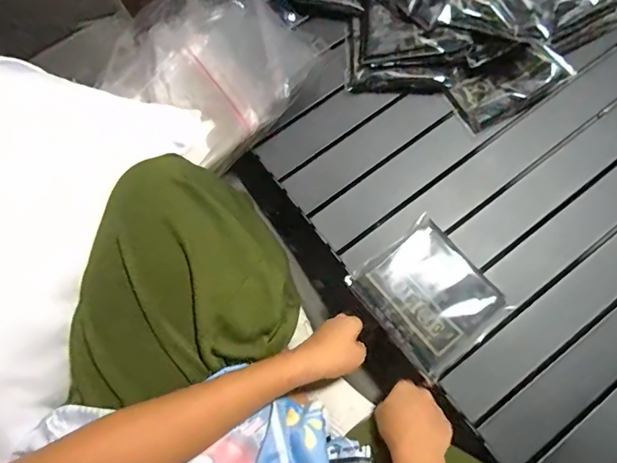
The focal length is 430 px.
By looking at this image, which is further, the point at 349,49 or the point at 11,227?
the point at 349,49

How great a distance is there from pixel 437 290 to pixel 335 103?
0.273m

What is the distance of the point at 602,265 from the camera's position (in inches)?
19.50

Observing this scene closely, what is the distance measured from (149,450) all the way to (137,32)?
499mm

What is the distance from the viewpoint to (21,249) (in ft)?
1.440

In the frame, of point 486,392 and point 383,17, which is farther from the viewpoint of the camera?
point 383,17

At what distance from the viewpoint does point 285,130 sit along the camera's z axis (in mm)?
561

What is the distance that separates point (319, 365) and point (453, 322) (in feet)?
0.507

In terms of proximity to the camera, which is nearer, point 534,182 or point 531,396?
point 531,396

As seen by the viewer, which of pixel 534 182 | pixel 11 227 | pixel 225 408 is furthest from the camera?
pixel 534 182

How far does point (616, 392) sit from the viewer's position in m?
0.456

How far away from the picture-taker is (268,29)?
53.7 cm

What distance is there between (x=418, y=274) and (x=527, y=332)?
0.441 feet

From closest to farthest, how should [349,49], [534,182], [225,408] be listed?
[225,408] → [534,182] → [349,49]

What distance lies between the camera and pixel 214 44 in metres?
0.574

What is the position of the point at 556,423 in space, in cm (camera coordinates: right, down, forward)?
(25.9, 20.0, 44.9)

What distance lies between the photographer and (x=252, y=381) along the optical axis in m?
0.399

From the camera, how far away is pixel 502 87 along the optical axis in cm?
54.9

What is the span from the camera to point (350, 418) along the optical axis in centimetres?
48.2

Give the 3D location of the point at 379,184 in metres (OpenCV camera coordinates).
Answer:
(0.088, -0.058, 0.536)

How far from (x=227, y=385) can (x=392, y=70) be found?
0.420 meters

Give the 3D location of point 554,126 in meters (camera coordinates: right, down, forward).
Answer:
(0.314, -0.135, 0.550)

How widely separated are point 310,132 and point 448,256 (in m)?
0.231
